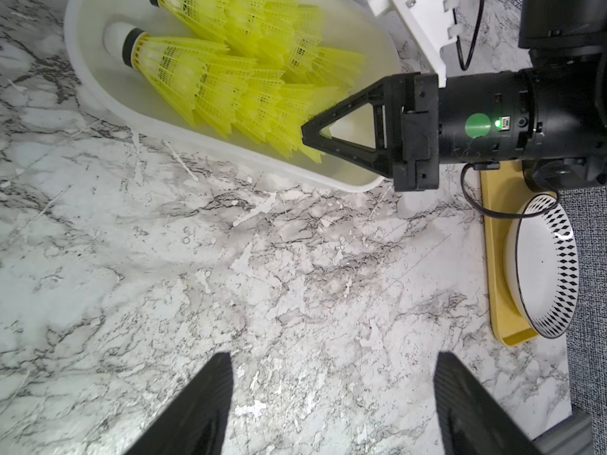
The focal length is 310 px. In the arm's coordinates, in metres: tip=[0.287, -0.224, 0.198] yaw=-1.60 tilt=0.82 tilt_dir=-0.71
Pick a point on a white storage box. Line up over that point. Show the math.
White storage box: pixel (80, 1)
Spot straight below the gripper: (195, 285)
Error right in the image ~ -0.082 m
Error up in the image ~ 0.162 m
Image right, in the arm's axes = (cos(yaw), sin(yaw)) = (cos(-1.60), sin(-1.60)) = (-0.029, -1.000)
Image up, in the arm's axes = (-sin(yaw), cos(yaw)) = (1.000, -0.029)
Move = error right * image right + error up * image up = -0.082 * (-0.029, -1.000) + 0.162 * (1.000, -0.029) = (0.164, 0.077) m
Goal = tip + move = (0.287, -0.224) + (0.164, 0.077) = (0.451, -0.147) m
Length of the move = sqrt(0.164**2 + 0.077**2) = 0.181 m
Lined up to begin with (within 0.02 m)? 0.181 >= 0.02, so no
